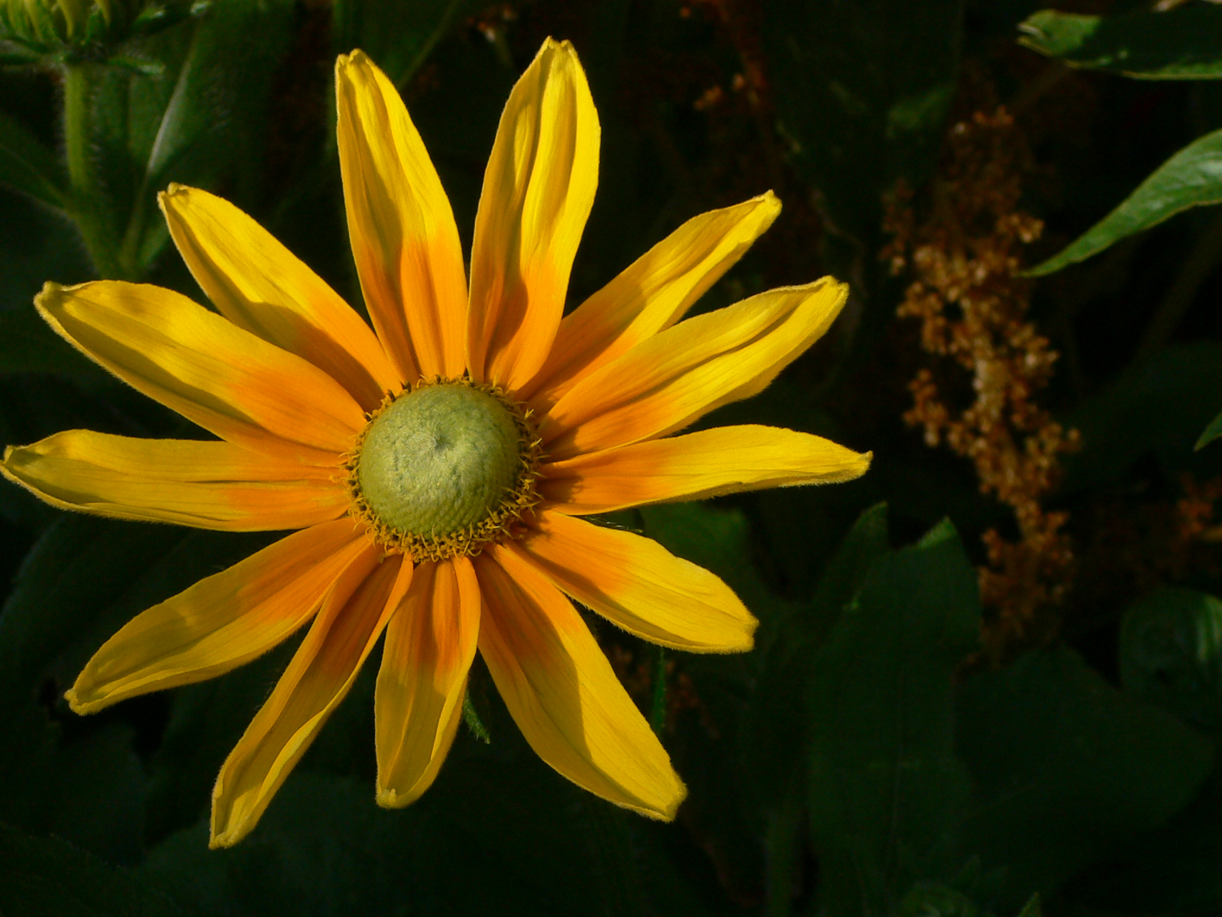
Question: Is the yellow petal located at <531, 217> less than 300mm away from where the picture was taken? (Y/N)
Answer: Y

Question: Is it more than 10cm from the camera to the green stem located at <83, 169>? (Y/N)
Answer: Y

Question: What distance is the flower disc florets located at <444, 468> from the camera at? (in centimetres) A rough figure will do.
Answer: 24cm

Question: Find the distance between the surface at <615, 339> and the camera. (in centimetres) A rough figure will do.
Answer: 24cm

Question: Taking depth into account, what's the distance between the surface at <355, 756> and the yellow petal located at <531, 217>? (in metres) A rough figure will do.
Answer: 0.09m

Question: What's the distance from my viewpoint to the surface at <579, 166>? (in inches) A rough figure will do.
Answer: 9in

